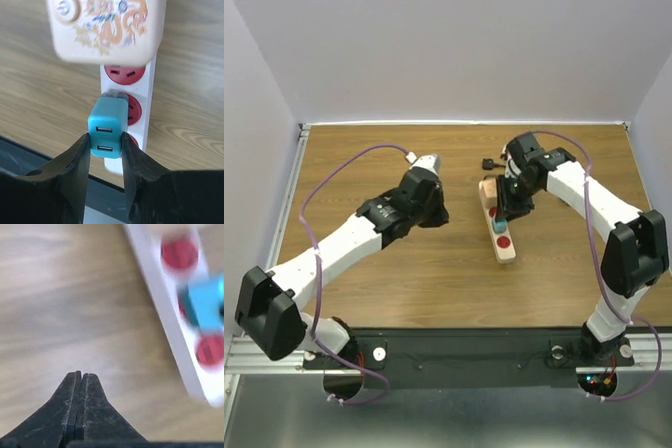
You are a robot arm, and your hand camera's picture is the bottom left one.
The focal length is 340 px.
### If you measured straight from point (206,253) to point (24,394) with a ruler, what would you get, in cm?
24.4 cm

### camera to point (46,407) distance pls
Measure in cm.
10.1 cm

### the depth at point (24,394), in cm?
30.6 cm

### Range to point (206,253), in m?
0.378 m

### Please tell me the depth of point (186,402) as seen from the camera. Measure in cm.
38.3 cm

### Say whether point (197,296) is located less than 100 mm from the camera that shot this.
no

